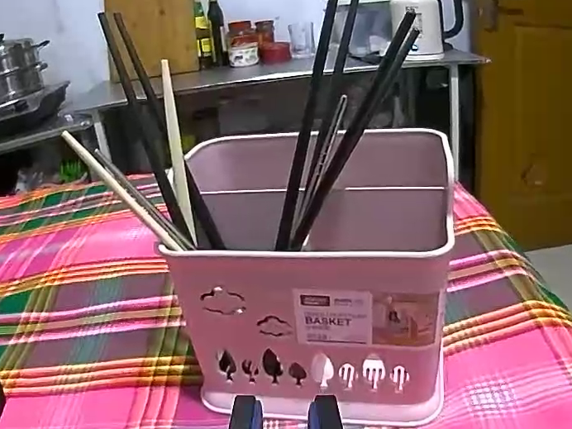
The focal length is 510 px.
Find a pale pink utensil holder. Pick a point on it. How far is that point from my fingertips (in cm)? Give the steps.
Where the fingertips would meet: pixel (282, 425), depth ≈ 12.9 cm
Pale pink utensil holder: pixel (345, 316), depth ≈ 24.7 cm
Forward = object depth − fingertip depth = 24.7 − 12.9 = 11.8 cm
Right of the fingertips ≈ 3.2 cm
Down from the fingertips ≈ -2.1 cm
Total distance = √(forward² + right² + down²) = √(11.8² + 3.2² + (-2.1)²) = 12.4 cm
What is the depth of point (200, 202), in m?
0.28
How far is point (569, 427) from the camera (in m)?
0.24
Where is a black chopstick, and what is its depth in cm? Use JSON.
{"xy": [294, 171], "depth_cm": 24.1}
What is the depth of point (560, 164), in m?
1.54
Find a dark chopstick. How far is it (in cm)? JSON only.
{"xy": [304, 227], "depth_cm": 23.0}
